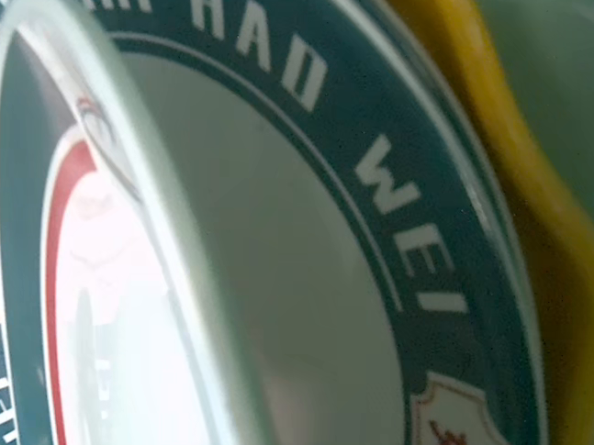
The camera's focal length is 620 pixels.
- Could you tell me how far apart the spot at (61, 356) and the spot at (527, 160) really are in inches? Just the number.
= 4.3
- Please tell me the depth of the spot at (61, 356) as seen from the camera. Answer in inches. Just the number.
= 5.6
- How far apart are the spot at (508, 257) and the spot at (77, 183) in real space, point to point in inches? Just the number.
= 3.0
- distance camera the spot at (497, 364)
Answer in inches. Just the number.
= 3.6
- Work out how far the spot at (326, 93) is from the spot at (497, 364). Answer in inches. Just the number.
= 1.7
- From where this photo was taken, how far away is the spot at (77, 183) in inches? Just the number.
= 4.6
